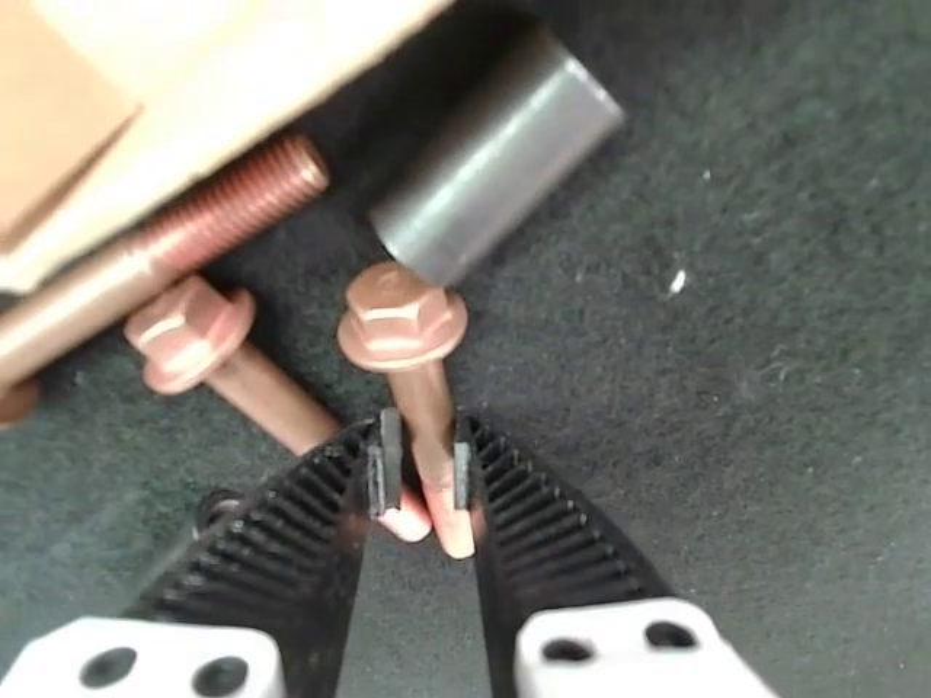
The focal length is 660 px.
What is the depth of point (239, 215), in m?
0.094
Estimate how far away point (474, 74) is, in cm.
9.1
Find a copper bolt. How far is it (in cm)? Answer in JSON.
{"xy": [408, 327], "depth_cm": 9.9}
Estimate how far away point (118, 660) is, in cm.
7.2
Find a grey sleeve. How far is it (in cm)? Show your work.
Pixel: (495, 160)
Opposite edges: (392, 256), (582, 66)
Size in pixels = √((582 - 392)² + (256 - 66)²) = 269 px
Physical size ≈ 3.6 cm
Distance = focal length × physical size / size in pixels = 660 × 3.6 / 269 = 8.8 cm
